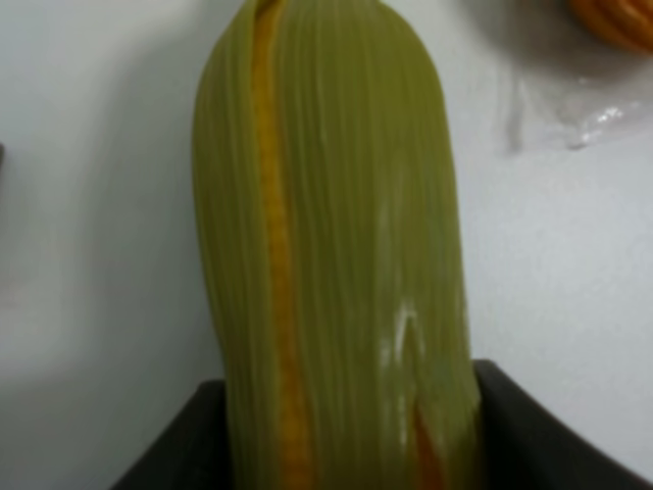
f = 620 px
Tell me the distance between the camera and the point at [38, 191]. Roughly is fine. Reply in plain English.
0.14 m from the camera.
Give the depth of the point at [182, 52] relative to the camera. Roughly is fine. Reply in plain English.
Close to 0.15 m.
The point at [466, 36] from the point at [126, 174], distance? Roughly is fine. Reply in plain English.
Somewhere around 0.09 m.
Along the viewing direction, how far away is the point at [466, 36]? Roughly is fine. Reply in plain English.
I'd estimate 0.17 m.
